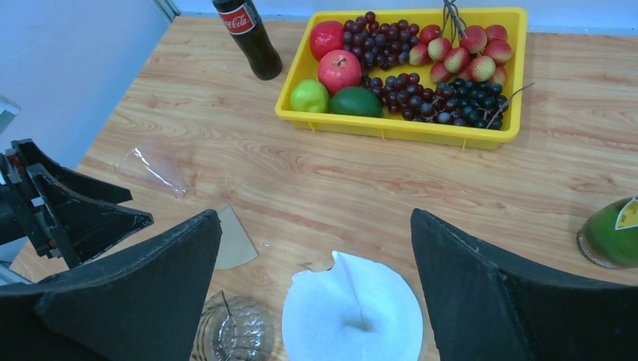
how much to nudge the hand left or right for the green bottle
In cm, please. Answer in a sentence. The horizontal offset in the image from the tool tip to the green bottle is 31.6 cm to the right.
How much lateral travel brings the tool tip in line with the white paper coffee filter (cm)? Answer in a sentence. The lateral shift required before the jaws line up with the white paper coffee filter is 4.2 cm to the right.
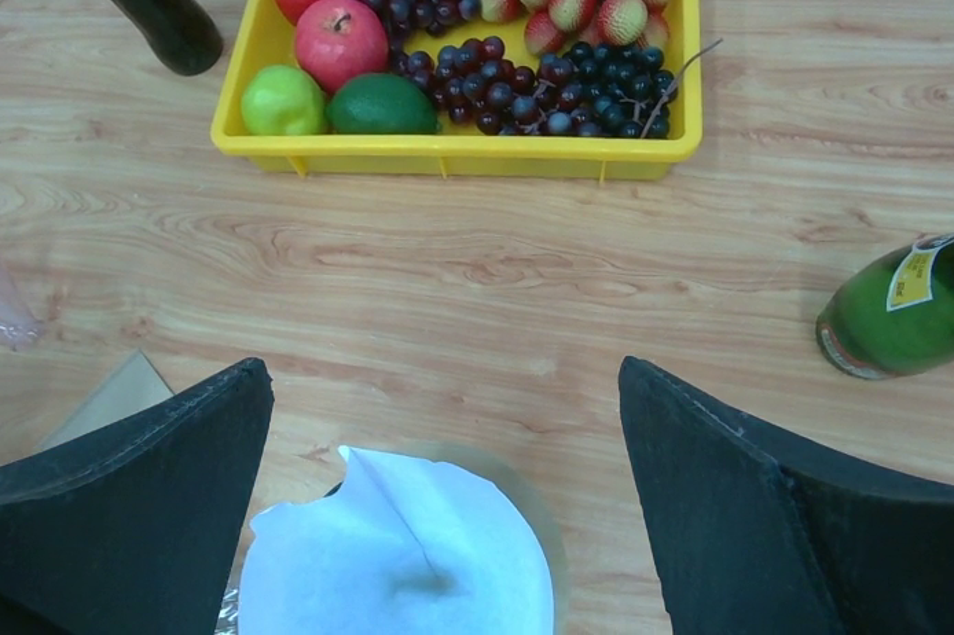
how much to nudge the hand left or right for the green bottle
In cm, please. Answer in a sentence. The horizontal offset in the image from the tool tip to the green bottle is 25.0 cm to the right.
